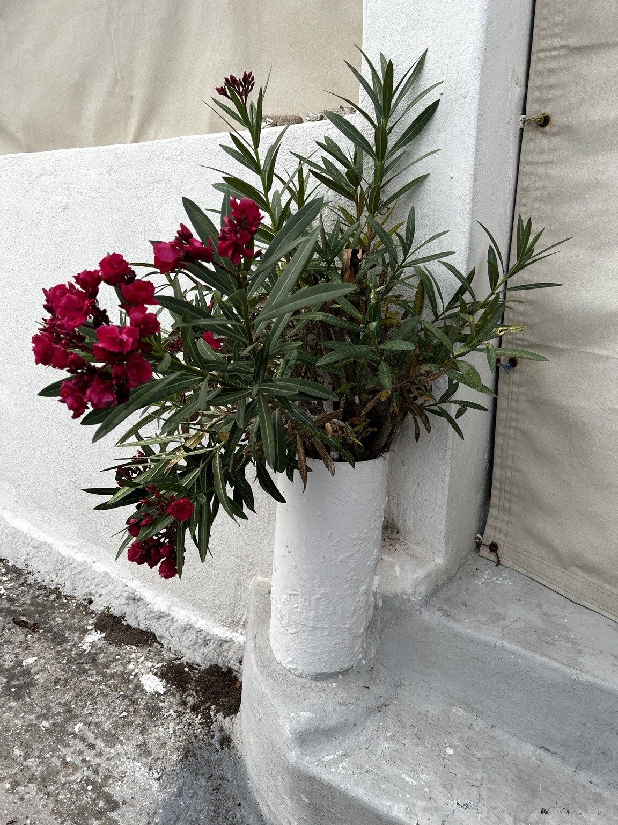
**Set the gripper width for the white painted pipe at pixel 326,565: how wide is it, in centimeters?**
approx. 20.8 centimeters

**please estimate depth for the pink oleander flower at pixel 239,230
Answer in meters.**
approx. 1.358 meters

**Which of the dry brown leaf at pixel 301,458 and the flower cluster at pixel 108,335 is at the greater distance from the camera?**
the dry brown leaf

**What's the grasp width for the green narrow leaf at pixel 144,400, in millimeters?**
approx. 32 millimeters

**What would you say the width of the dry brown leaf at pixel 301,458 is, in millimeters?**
approx. 15 millimeters

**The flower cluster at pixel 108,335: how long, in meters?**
approx. 0.240 meters

